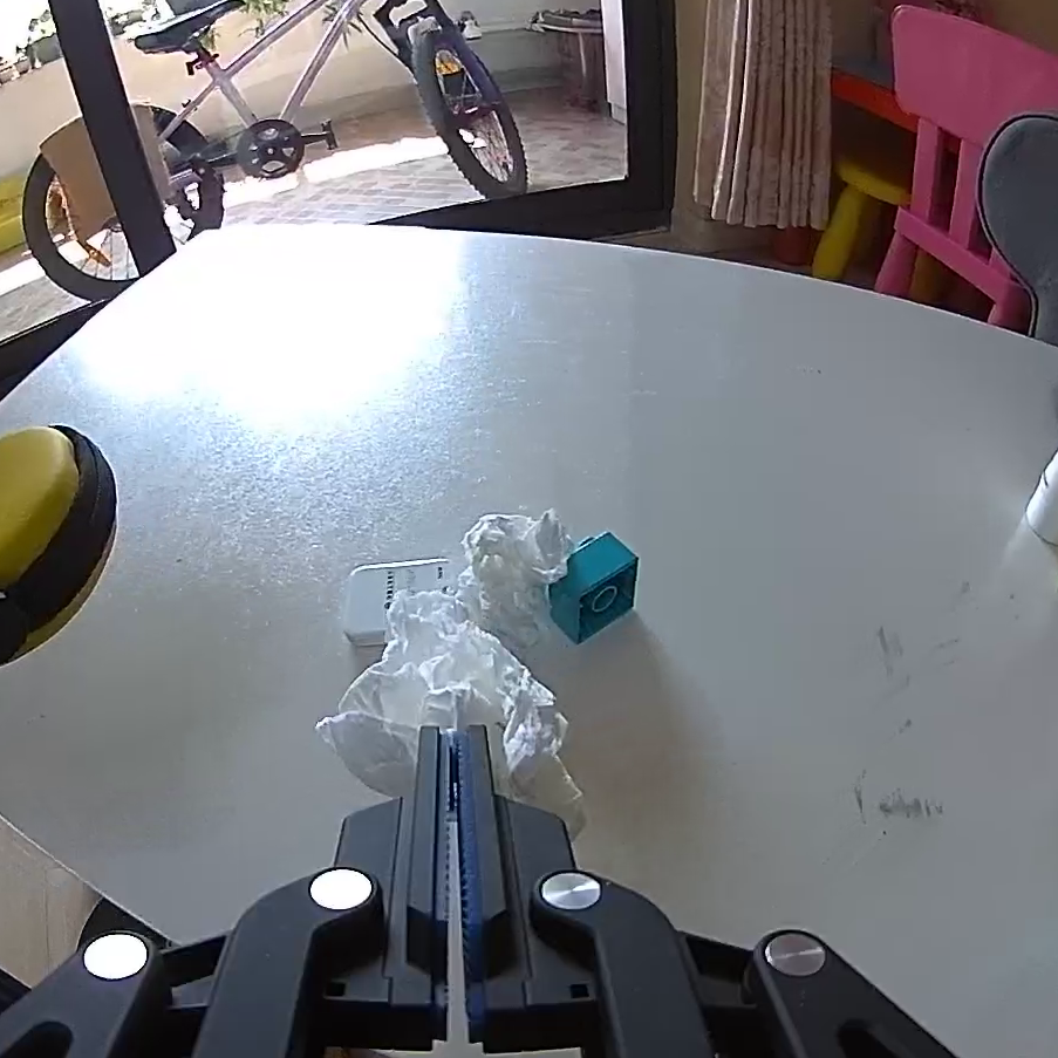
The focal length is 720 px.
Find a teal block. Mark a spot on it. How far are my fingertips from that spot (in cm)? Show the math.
Where the fingertips would meet: pixel (451, 771), depth ≈ 12.9 cm
Teal block: pixel (591, 598), depth ≈ 27.4 cm
Forward = object depth - fingertip depth = 27.4 - 12.9 = 14.5 cm
Right of the fingertips ≈ 5.5 cm
Down from the fingertips ≈ -2.7 cm
Straight-line distance = √(forward² + right² + down²) = √(14.5² + 5.5² + (-2.7)²) = 15.7 cm
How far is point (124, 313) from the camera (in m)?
0.566
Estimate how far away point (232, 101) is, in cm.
131.4
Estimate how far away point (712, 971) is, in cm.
7.3
